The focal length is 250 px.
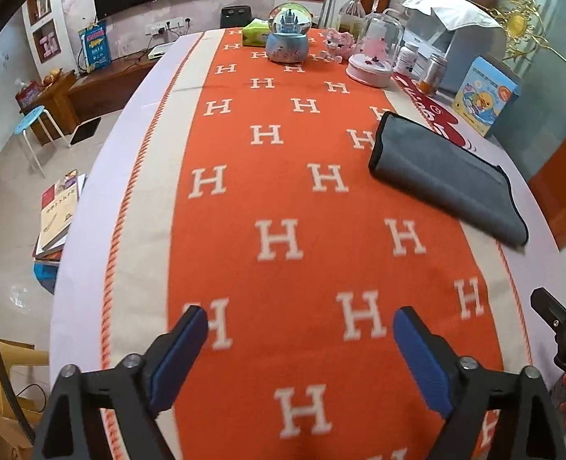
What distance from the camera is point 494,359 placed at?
199mm

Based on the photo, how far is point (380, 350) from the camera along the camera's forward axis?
213mm

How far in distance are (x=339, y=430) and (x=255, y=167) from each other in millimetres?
313

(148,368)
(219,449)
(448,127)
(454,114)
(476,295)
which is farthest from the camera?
(454,114)

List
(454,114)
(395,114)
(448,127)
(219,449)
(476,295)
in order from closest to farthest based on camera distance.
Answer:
(219,449) → (476,295) → (395,114) → (448,127) → (454,114)

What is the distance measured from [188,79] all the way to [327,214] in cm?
43.7

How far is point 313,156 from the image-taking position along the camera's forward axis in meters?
0.34

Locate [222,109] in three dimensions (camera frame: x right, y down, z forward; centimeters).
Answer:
(-10.4, -20.4, 39.0)

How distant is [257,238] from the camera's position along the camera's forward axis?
0.27m

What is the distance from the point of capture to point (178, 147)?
33.8 cm

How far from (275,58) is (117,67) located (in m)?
1.84

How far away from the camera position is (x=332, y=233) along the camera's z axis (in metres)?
0.28

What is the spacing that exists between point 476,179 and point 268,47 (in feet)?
1.70

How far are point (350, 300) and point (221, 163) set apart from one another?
0.23 metres

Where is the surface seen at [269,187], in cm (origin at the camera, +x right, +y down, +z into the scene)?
(-1.6, -5.1, 30.5)

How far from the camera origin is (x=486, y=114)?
0.41 metres

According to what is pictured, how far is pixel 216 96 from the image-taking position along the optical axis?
1.358 ft

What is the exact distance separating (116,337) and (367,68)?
2.049 feet

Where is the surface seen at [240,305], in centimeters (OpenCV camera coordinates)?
(-4.0, 7.1, 23.2)

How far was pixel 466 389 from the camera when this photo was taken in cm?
5.2

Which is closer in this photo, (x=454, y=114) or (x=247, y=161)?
(x=247, y=161)

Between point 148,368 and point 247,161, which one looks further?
point 247,161

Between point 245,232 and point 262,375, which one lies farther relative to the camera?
point 245,232
